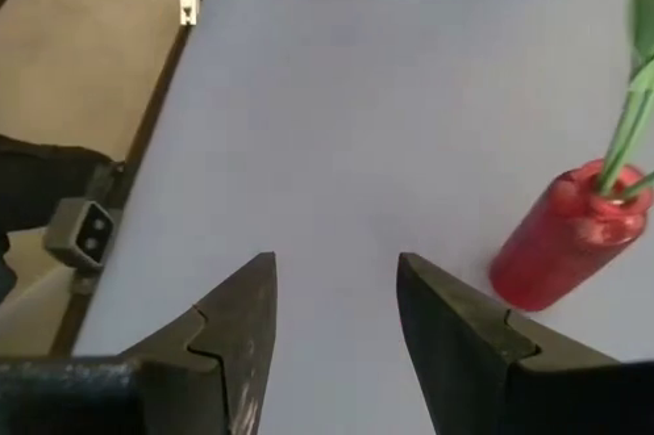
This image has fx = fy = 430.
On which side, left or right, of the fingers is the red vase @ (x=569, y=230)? Right.
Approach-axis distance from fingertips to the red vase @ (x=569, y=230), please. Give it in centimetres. 11.3 cm.
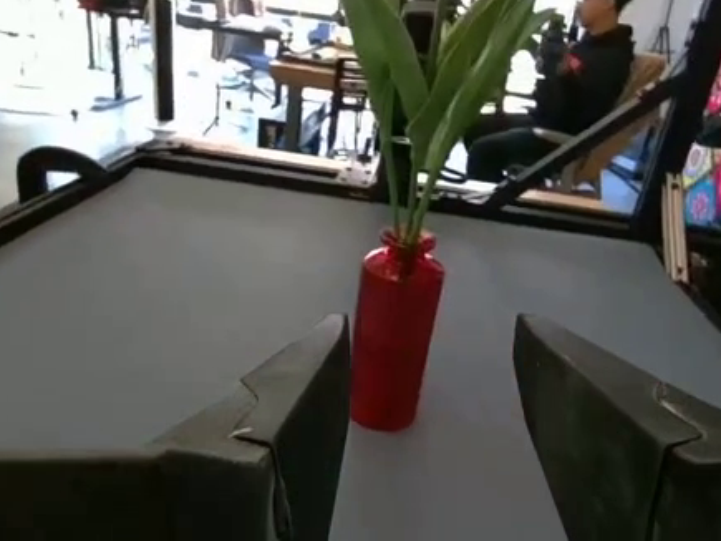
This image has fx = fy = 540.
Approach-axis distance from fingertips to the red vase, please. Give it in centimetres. 19.4 cm.
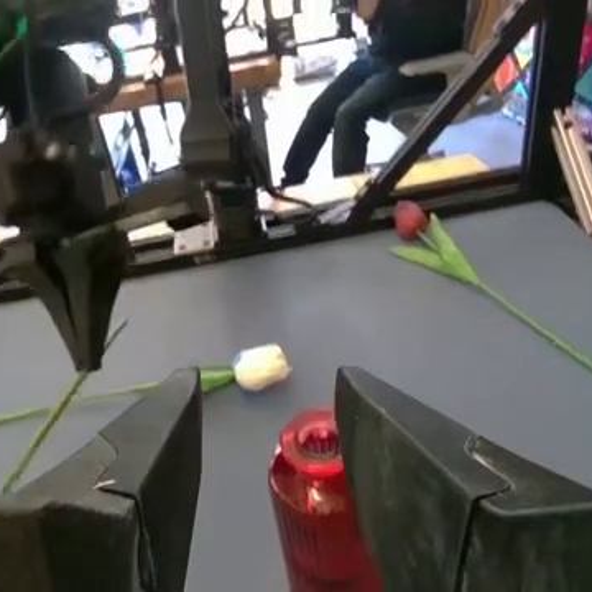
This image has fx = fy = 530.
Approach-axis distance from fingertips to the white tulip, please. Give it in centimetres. 29.5 cm.
